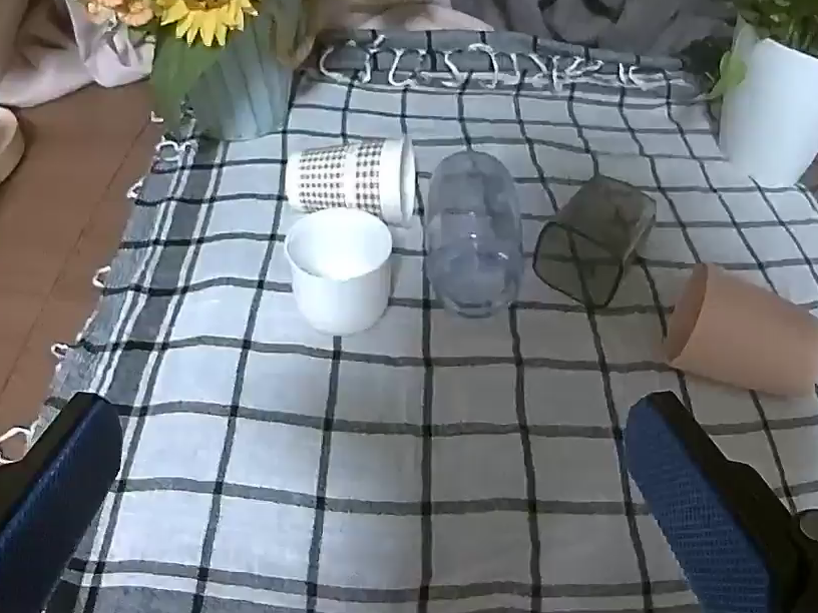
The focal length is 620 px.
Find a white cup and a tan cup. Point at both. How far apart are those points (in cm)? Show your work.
White cup: at (338, 253), depth ≈ 40.8 cm
Tan cup: at (739, 336), depth ≈ 33.6 cm
Offset across the image ≈ 25.9 cm
Depth offset = 40.8 - 33.6 = 7.2 cm
Total distance = √(offset across the image² + depth offset²) = √(25.9² + 7.2²) = 26.9 cm
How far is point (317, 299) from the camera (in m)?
0.383
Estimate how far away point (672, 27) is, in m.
0.653
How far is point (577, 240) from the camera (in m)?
0.416
